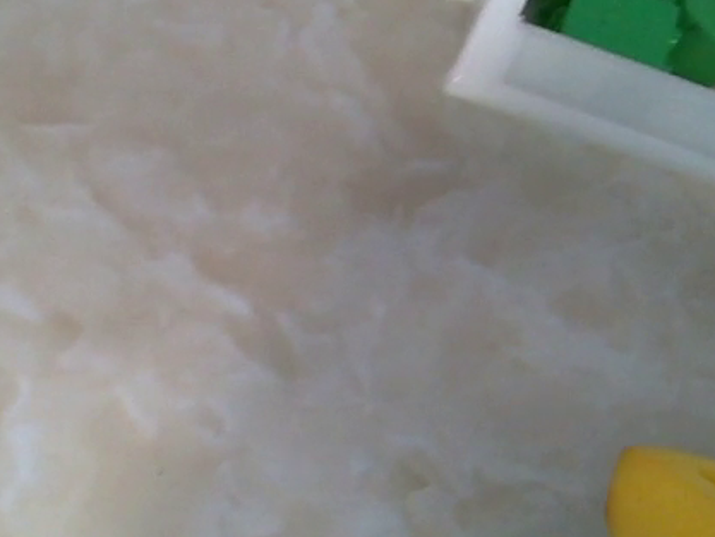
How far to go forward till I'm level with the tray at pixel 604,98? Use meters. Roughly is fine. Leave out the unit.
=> 0.15
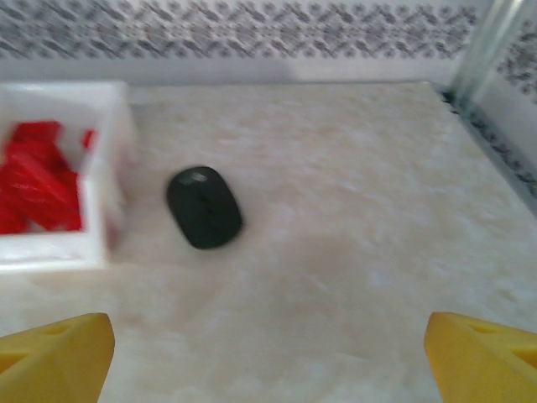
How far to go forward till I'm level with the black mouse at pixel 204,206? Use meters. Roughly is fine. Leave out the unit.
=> 0.19
